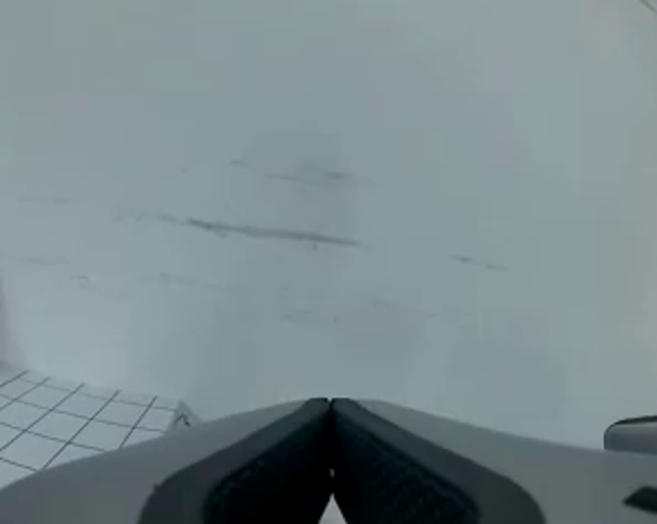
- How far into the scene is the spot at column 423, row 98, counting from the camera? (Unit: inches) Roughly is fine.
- 23 inches
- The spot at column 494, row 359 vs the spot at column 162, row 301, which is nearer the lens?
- The spot at column 162, row 301
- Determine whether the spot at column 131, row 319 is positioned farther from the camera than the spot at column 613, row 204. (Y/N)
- N
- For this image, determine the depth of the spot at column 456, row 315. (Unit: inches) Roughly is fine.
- 24 inches
